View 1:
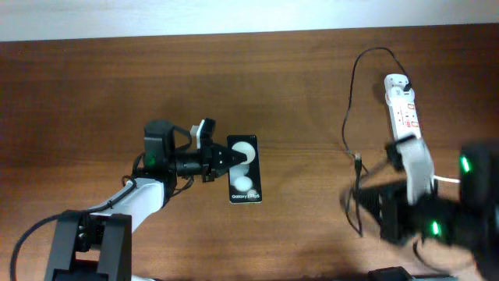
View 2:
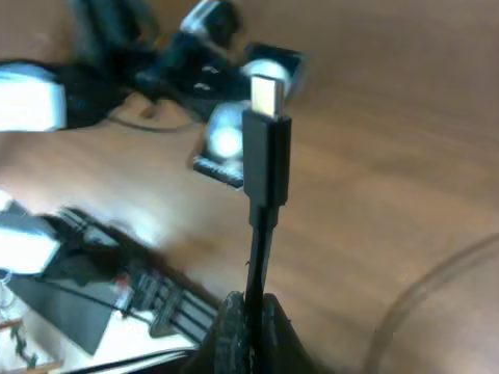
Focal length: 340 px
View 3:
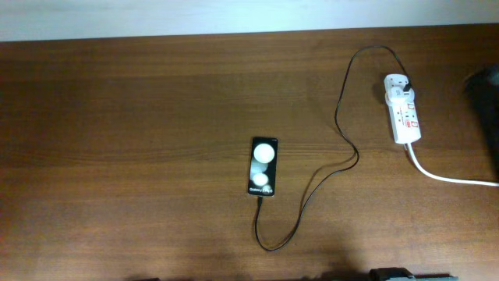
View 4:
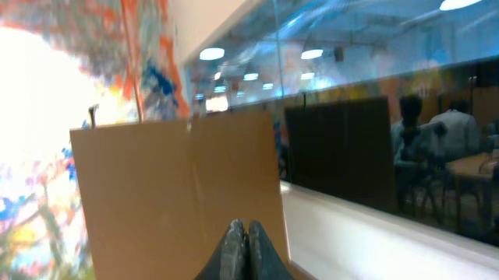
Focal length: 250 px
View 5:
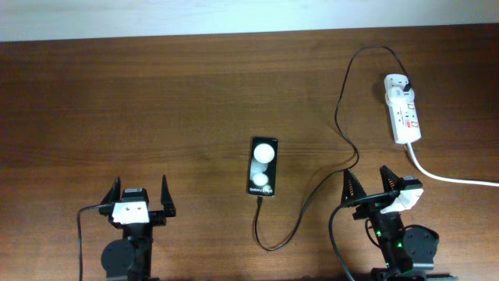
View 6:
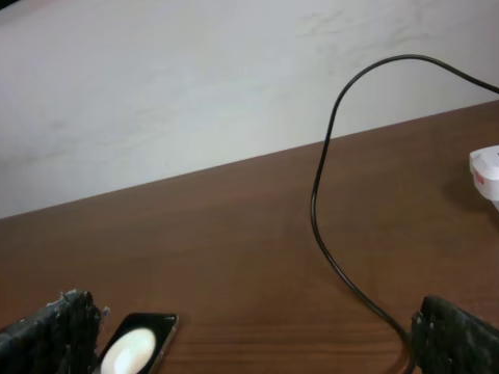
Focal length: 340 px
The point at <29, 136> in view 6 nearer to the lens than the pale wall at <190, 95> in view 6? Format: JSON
{"estimate": false}
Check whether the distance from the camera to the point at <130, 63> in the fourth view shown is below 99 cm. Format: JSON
{"estimate": false}
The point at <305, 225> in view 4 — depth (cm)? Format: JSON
{"estimate_cm": 112.1}
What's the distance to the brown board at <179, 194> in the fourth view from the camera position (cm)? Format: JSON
{"estimate_cm": 100.2}
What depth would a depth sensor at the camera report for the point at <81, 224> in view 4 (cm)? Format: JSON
{"estimate_cm": 208.5}
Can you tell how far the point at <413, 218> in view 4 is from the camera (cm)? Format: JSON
{"estimate_cm": 74.9}
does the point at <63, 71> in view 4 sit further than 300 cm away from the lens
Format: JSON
{"estimate": false}
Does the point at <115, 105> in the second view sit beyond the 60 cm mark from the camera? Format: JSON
{"estimate": false}
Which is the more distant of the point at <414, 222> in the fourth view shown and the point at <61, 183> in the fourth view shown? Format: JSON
{"estimate": "point at <61, 183> in the fourth view shown"}
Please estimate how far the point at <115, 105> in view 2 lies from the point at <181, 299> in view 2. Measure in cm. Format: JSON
{"estimate_cm": 28.8}
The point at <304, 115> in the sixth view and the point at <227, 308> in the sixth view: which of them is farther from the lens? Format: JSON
{"estimate": "point at <304, 115> in the sixth view"}
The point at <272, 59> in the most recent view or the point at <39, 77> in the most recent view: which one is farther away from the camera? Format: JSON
{"estimate": "point at <39, 77> in the most recent view"}
